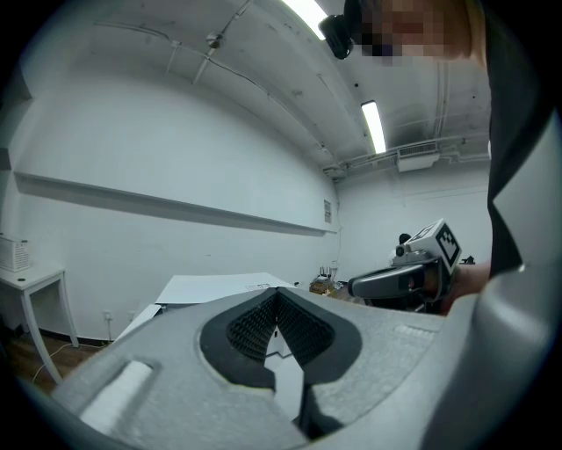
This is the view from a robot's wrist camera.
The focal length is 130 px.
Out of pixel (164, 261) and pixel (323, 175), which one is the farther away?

pixel (323, 175)

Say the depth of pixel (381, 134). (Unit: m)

~1.67 m

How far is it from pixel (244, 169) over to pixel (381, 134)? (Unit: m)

~2.33 m

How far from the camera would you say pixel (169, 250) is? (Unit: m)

~1.08 m

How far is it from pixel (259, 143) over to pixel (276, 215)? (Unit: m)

~1.15 m

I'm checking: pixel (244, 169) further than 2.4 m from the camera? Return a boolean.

false

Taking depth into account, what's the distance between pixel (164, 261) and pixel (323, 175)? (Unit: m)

~3.74 m

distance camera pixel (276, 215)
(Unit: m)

~1.98 m

